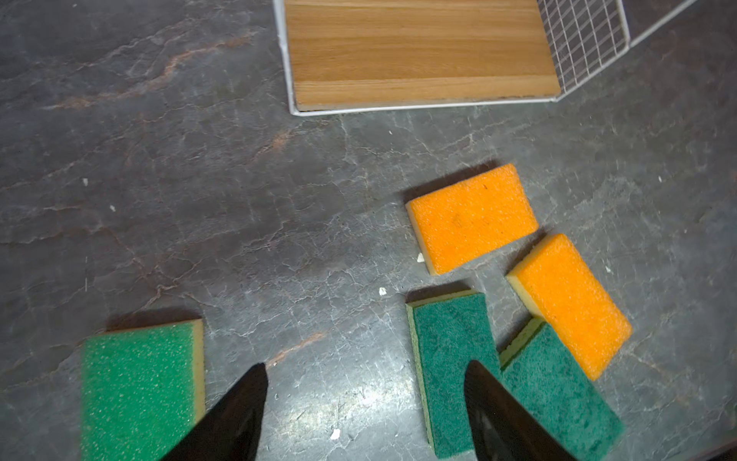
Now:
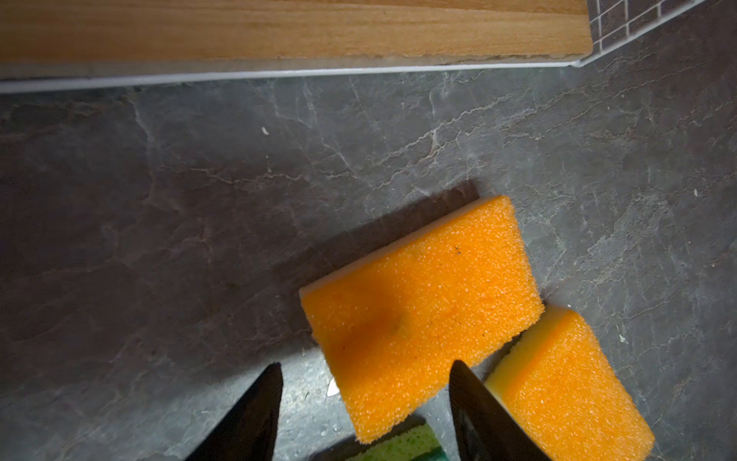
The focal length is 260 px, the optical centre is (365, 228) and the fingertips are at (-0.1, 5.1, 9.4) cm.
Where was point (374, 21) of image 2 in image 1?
[441, 84]
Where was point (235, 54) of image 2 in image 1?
[385, 100]
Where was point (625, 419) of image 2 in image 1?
[605, 308]
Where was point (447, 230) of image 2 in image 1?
[479, 176]
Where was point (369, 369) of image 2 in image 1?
[441, 237]
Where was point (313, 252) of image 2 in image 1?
[411, 188]
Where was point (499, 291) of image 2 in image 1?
[510, 211]
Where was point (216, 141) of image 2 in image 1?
[371, 136]
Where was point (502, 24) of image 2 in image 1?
[505, 82]
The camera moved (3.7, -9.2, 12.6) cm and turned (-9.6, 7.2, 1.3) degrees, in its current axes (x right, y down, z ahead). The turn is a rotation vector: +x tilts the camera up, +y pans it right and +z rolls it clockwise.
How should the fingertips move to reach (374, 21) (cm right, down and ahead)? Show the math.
Match in image 1: (441, 84)
Lens distortion: small
With the camera's turn undone = (441, 84) rotated by (9.6, -7.2, -1.3) degrees = (409, 25)
Parallax in x = 409 - 374 = 35 px
Pixels from centre = 409 - 365 = 44 px
Depth = (focal length * move right - pixels from centre * move ahead) / parallax = (260 * 3.7 - 44 * 12.6) / 35 = (962 - 554.4) / 35 = 407.6 / 35 = 11.6 cm
Right of the camera ~ 0.4 cm
Down from the camera ~ -8.6 cm
From the fingertips = (right, down, depth) - fingertips = (0.4, -8.6, 11.6) - (-0.1, 5.1, 9.4) = (0.5, -13.7, 2.2) cm
Is that point where the fingertips would close? no
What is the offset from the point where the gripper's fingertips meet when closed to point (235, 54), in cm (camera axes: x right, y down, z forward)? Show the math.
Match in image 1: (385, 100)
Lens distortion: small
With the camera's turn undone = (385, 100) rotated by (9.6, -7.2, -1.3) degrees = (349, 40)
Parallax in x = 349 - 235 = 114 px
Pixels from centre = 349 - 365 = -16 px
Depth = (focal length * move right - pixels from centre * move ahead) / parallax = (260 * 3.7 - (-16) * 12.6) / 114 = (962 - (-201.6)) / 114 = 1163.6 / 114 = 10.2 cm
Right of the camera ~ -5.1 cm
Down from the camera ~ -6.4 cm
From the fingertips = (right, down, depth) - fingertips = (-5.1, -6.4, 10.2) - (-0.1, 5.1, 9.4) = (-5.0, -11.5, 0.8) cm
Is that point where the fingertips would close? no
